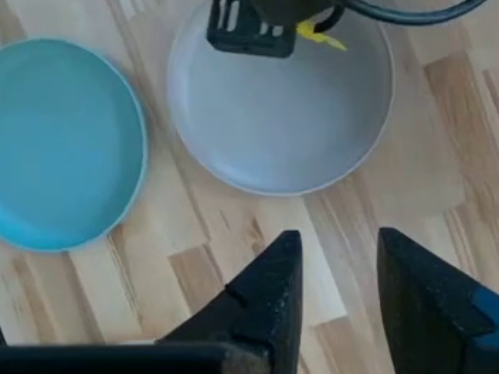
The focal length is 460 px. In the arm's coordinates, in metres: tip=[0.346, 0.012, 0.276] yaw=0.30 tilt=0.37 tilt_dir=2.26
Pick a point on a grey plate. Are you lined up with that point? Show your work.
Grey plate: at (278, 119)
Spot straight below the gripper: (361, 188)
Gap right in the image: about -0.070 m
Gap up in the image: about 0.058 m
Image right, in the arm's axes = (cos(yaw), sin(yaw)) = (cos(0.30), sin(0.30)) = (0.955, 0.296)
Image up, in the arm's axes = (-sin(yaw), cos(yaw)) = (-0.296, 0.955)
Move = gap right * image right + gap up * image up = -0.070 * (0.955, 0.296) + 0.058 * (-0.296, 0.955) = (-0.084, 0.035) m
New position = tip + move = (0.346, 0.012) + (-0.084, 0.035) = (0.262, 0.047) m
Distance to move = sqrt((-0.084)^2 + 0.035^2) = 0.091 m
Lined up (within 0.02 m)? 0.091 >= 0.02, so no
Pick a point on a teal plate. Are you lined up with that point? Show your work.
Teal plate: at (48, 132)
Spot straight below the gripper: (361, 188)
Gap right in the image: about -0.281 m
Gap up in the image: about 0.049 m
Image right, in the arm's axes = (cos(yaw), sin(yaw)) = (cos(0.30), sin(0.30)) = (0.955, 0.296)
Image up, in the arm's axes = (-sin(yaw), cos(yaw)) = (-0.296, 0.955)
Move = gap right * image right + gap up * image up = -0.281 * (0.955, 0.296) + 0.049 * (-0.296, 0.955) = (-0.283, -0.036) m
New position = tip + move = (0.346, 0.012) + (-0.283, -0.036) = (0.063, -0.024) m
Distance to move = sqrt((-0.283)^2 + (-0.036)^2) = 0.285 m
Lined up (within 0.02 m)? 0.285 >= 0.02, so no
